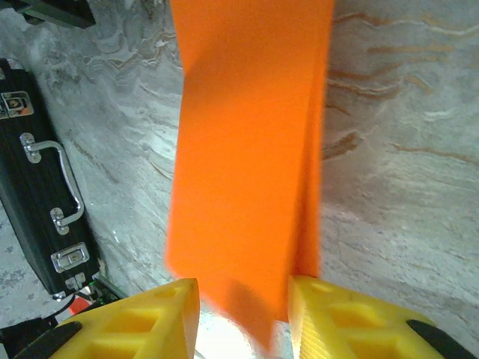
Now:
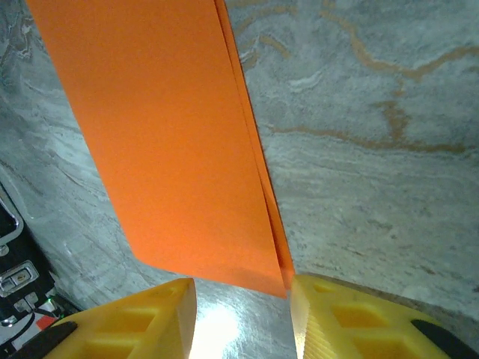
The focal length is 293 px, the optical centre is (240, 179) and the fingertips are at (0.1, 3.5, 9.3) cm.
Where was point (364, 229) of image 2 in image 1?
[471, 237]
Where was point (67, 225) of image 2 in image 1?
[137, 213]
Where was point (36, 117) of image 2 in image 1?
[140, 114]
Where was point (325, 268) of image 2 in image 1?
[421, 268]
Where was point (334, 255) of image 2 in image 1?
[434, 257]
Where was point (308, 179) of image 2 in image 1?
[424, 190]
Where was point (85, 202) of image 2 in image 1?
[168, 193]
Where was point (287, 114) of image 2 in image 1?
[416, 137]
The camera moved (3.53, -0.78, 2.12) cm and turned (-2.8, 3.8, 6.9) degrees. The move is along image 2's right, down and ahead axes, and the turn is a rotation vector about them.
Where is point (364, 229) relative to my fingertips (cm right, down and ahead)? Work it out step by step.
In image 1: (471, 237)
Lens distortion: small
With the camera's turn undone = (471, 237) rotated by (2.8, -3.8, -6.9) degrees = (444, 194)
Shift in x = 444 - 364 = 80 px
Pixels from centre = 444 - 240 = 204 px
Depth = (focal length * move right - pixels from centre * move ahead) / shift = (293 * 3.53 - 204 * 2.12) / 80 = (1034.29 - 432.48) / 80 = 601.81 / 80 = 7.5 cm
Right of the camera = (x - centre x) * depth / focal length = (364 - 240) * 7.5 / 293 = 3.2 cm
Down from the camera = (y - centre y) * depth / focal length = (229 - 179) * 7.5 / 293 = 1.3 cm
Offset = (right, down, depth) - fingertips = (3.2, 1.3, 7.5) - (0.1, 3.5, 9.3) = (3.1, -2.2, -1.8) cm
If I closed now, would that point be between the fingertips? no
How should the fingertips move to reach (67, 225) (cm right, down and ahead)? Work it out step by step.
In image 1: (137, 213)
Lens distortion: small
With the camera's turn undone = (137, 213) rotated by (2.8, -3.8, -6.9) degrees = (119, 213)
Shift in x = 119 - 67 = 52 px
Pixels from centre = 119 - 240 = -121 px
Depth = (focal length * move right - pixels from centre * move ahead) / shift = (293 * 3.53 - (-121) * 2.12) / 52 = (1034.29 - (-256.52)) / 52 = 1290.81 / 52 = 24.8 cm
Right of the camera ≈ -14.8 cm
Down from the camera ≈ 3.9 cm
Offset = (right, down, depth) - fingertips = (-14.8, 3.9, 24.8) - (0.1, 3.5, 9.3) = (-14.9, 0.4, 15.5) cm
If I closed now, would that point be between the fingertips? no
